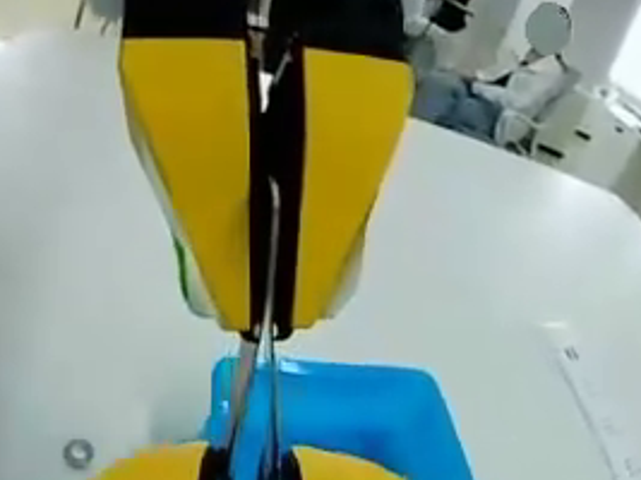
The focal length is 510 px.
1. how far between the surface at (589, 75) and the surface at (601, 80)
164mm.
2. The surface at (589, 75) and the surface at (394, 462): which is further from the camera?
The surface at (589, 75).
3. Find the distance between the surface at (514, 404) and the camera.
357mm.
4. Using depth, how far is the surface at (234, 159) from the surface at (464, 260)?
451mm.
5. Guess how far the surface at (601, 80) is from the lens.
3922mm.
